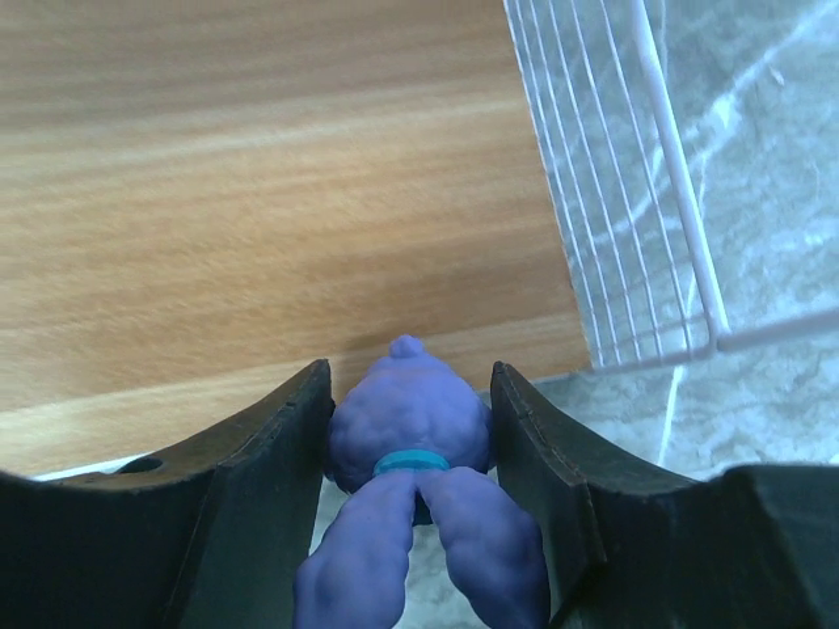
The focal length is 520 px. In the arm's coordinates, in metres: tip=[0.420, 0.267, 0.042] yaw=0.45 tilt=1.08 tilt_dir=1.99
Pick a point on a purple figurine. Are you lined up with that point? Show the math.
Purple figurine: at (409, 431)
Where the gripper would land if it went straight down: (411, 375)
Offset right in the image ≈ 0.000 m
Offset up in the image ≈ -0.014 m
Image right, in the arm's axes = (cos(yaw), sin(yaw)) = (cos(0.45), sin(0.45)) = (0.900, 0.435)
Image up, in the arm's axes = (-sin(yaw), cos(yaw)) = (-0.435, 0.900)
Move = offset right × image right + offset up × image up = 0.000 × (0.900, 0.435) + (-0.014) × (-0.435, 0.900) = (0.006, -0.013) m
New position = tip + move = (0.420, 0.267) + (0.006, -0.013) = (0.426, 0.254) m
Distance to move = √(0.006² + (-0.013)²) = 0.014 m
Lined up (within 0.02 m)? 0.014 < 0.02, so yes
